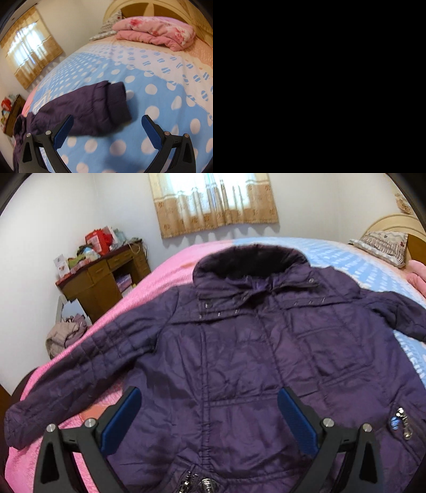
In this photo, of the blue dotted cover at column 153, row 93 and the folded pink blanket at column 157, row 30, the more distant one is the folded pink blanket.
Of the spot at column 137, row 105 and the spot at column 46, row 91, the one sitting further away is the spot at column 46, row 91.
The real-world distance between the blue dotted cover at column 153, row 93 and the folded pink blanket at column 157, row 30 is approximately 36 centimeters.
